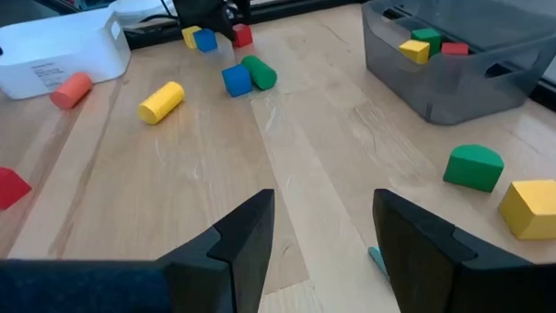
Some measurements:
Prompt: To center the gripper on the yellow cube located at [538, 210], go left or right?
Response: Right, I think.

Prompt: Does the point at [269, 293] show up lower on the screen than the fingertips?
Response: Yes.

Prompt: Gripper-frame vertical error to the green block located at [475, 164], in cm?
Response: You'd move 4 cm down.

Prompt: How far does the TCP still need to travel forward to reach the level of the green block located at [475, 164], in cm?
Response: 12 cm forward.

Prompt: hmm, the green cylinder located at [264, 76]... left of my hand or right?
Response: It's left for the green cylinder located at [264, 76].

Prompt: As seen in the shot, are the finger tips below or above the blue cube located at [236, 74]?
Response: In the shot, the finger tips are below the blue cube located at [236, 74].

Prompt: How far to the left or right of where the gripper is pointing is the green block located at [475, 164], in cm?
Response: I'd say 13 cm right.

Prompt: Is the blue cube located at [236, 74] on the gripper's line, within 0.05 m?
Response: No

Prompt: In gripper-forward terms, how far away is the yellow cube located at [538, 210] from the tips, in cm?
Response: 7 cm or so.

